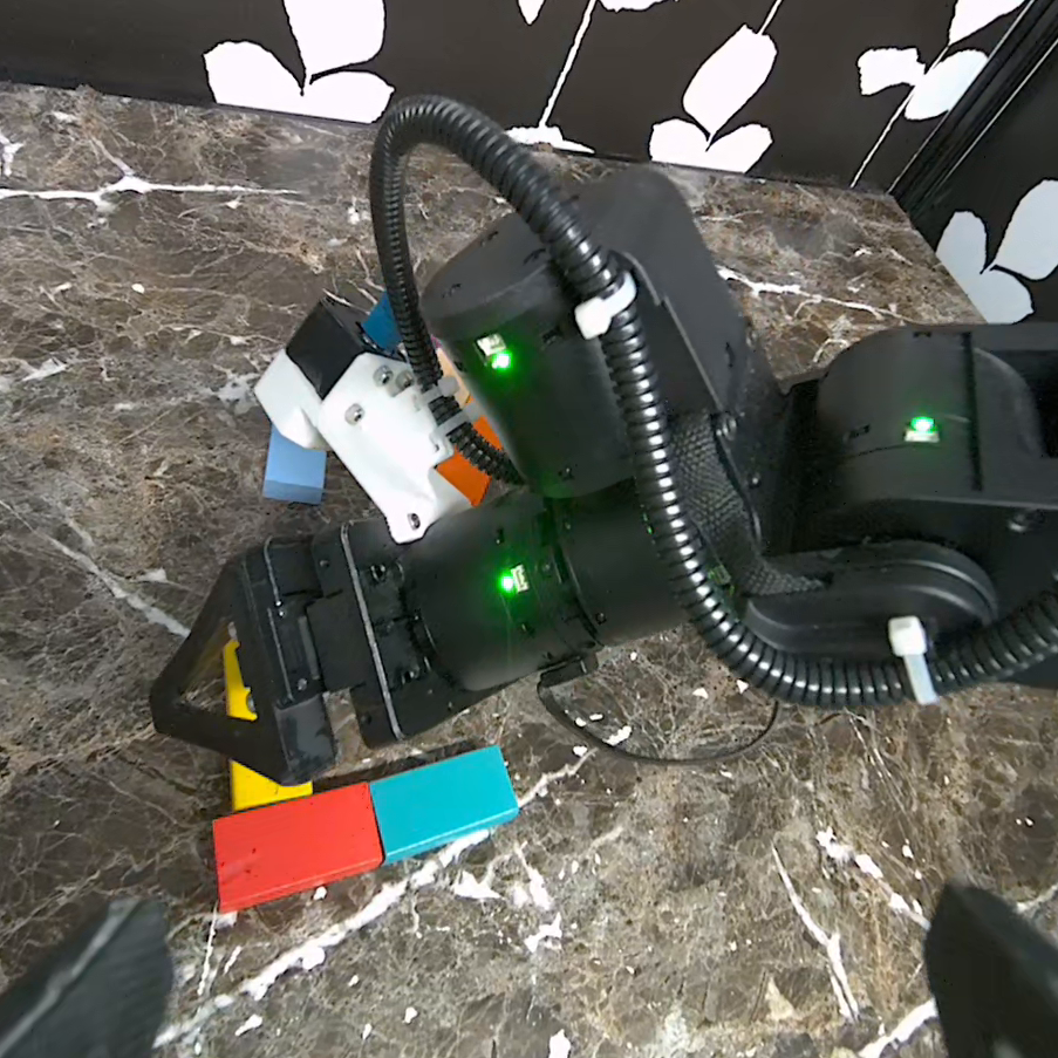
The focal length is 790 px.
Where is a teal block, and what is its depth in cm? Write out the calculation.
Location: (450, 799)
Edge pixels: (377, 823), (510, 781)
Size in the image = sqrt((510 - 377)^2 + (823 - 781)^2) = 139 px
Physical size: about 5.8 cm
Depth = focal length * physical size / size in the image = 790 * 5.8 / 139 = 33.0 cm
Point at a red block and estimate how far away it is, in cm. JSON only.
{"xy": [286, 847], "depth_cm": 29.9}
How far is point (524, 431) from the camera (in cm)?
19.5
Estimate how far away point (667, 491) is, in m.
0.172
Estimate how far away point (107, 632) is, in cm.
33.5
